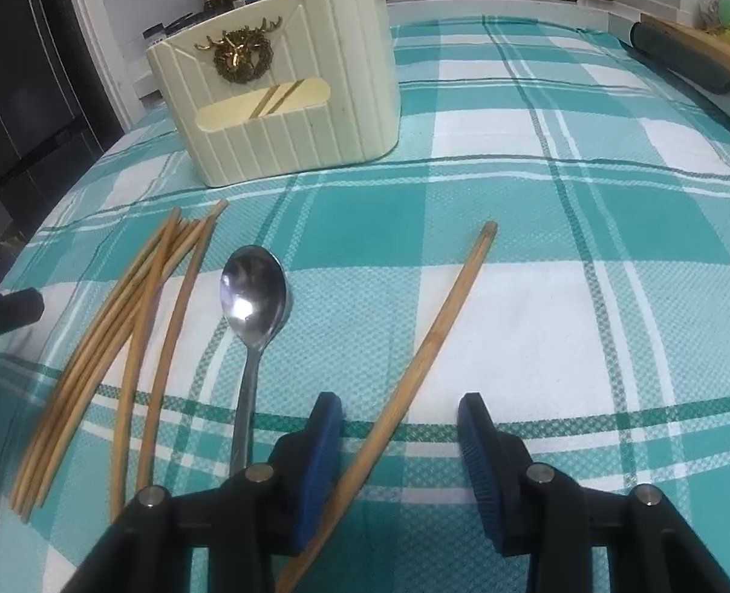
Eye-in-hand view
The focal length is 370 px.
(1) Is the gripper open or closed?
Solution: The gripper is open.
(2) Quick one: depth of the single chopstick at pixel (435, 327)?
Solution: Close to 146 millimetres.
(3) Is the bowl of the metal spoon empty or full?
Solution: Empty
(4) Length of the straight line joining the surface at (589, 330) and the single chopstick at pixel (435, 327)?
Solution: About 64 millimetres.
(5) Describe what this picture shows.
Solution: A black gripper is over a table with a teal and white checked cloth, where several thin wooden sticks and a metal spoon lie in front of a cream container with a deer-head ornament.
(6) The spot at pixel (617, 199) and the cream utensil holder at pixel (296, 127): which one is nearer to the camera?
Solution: It's the spot at pixel (617, 199).
